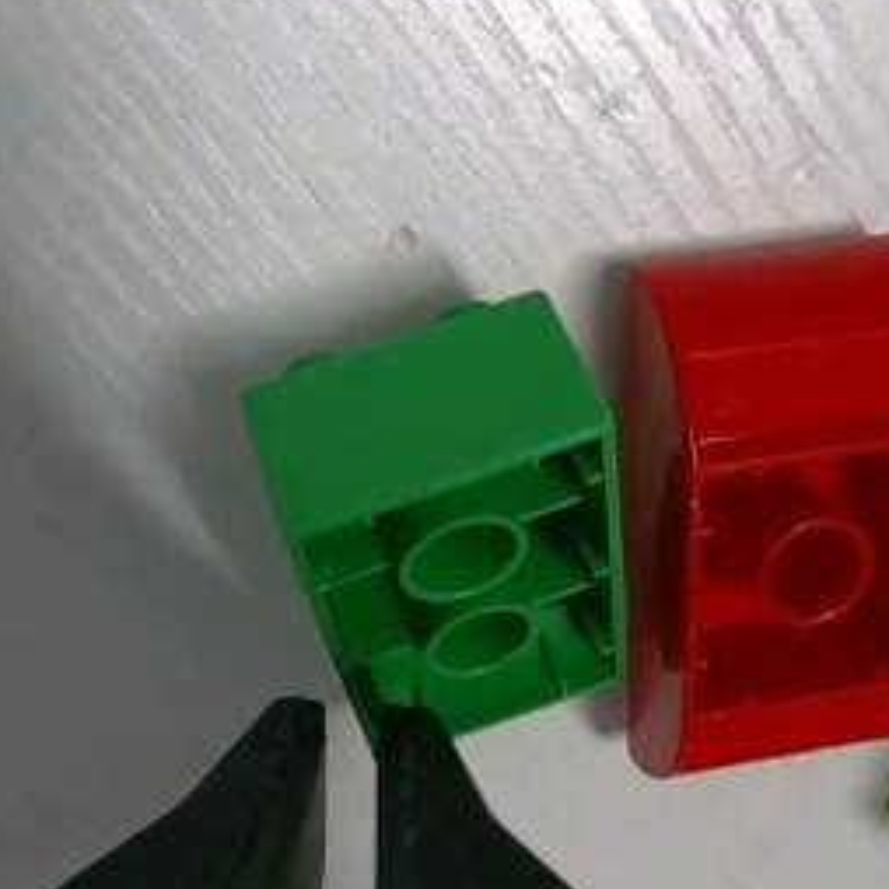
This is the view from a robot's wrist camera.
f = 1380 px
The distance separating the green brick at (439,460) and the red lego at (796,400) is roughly 0.039 m.
